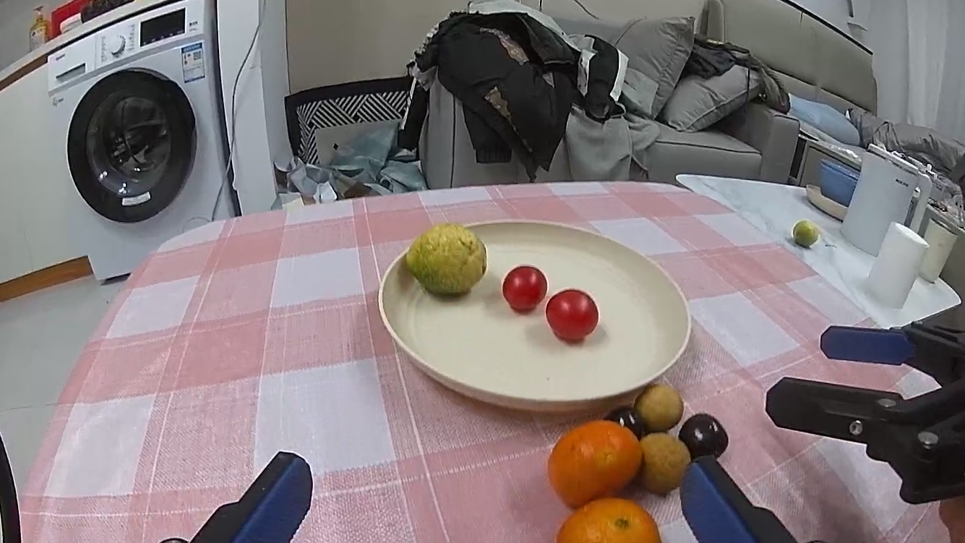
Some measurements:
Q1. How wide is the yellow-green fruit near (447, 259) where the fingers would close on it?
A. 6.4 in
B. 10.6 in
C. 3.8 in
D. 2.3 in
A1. D. 2.3 in

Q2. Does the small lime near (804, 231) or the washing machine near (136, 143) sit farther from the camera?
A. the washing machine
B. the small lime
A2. A. the washing machine

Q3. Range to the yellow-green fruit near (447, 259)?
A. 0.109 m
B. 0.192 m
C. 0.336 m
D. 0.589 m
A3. C. 0.336 m

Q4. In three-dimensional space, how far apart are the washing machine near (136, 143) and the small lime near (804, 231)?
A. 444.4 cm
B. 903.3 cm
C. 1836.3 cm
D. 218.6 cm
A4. D. 218.6 cm

